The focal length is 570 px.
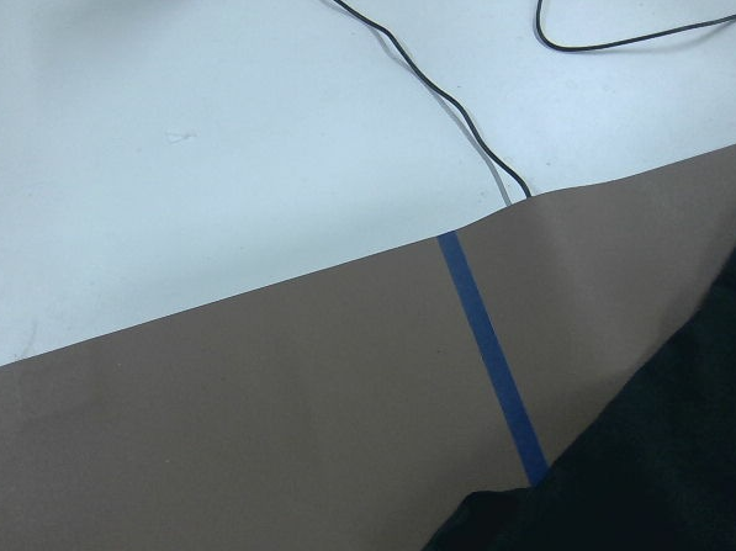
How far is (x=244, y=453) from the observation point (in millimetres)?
273

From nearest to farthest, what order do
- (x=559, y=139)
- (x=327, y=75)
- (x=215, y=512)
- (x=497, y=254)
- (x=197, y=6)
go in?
1. (x=215, y=512)
2. (x=497, y=254)
3. (x=559, y=139)
4. (x=327, y=75)
5. (x=197, y=6)

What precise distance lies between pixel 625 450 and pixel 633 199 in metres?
0.13

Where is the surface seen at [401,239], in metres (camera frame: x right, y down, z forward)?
(0.024, -0.026, 0.418)

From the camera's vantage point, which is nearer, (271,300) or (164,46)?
(271,300)

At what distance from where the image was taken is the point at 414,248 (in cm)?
30.1

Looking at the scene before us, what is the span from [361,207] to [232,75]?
0.567 ft

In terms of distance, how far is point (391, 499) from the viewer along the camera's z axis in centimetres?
25.8

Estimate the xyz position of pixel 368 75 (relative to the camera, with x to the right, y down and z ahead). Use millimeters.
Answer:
(0, -167, 479)

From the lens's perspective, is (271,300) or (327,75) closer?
(271,300)

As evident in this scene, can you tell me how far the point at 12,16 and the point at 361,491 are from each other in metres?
0.55

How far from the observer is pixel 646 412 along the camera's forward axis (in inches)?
9.94

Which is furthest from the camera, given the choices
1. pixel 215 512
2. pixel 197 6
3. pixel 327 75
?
pixel 197 6

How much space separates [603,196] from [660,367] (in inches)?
3.67

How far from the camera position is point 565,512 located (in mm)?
237

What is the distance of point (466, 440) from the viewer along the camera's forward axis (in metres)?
0.26

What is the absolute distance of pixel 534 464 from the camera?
0.26 metres

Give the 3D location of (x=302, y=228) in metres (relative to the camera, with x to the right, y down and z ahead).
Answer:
(-0.049, -0.035, 0.429)

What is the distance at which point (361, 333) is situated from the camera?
0.29 m

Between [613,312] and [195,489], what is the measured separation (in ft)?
0.71

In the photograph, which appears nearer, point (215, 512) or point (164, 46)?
point (215, 512)

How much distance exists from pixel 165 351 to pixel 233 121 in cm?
24.2

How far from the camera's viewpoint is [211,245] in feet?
1.41
